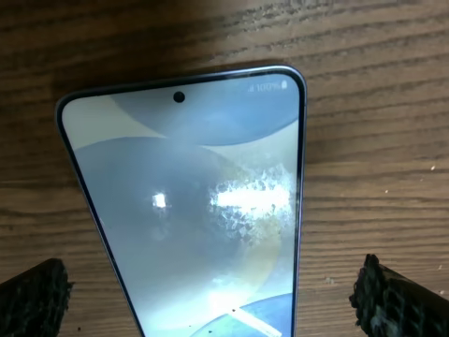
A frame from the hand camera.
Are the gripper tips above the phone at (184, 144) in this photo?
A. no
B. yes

A

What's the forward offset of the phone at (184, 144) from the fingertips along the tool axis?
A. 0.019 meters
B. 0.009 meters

A

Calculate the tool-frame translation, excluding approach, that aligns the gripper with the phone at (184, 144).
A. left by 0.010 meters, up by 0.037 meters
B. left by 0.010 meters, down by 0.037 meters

A

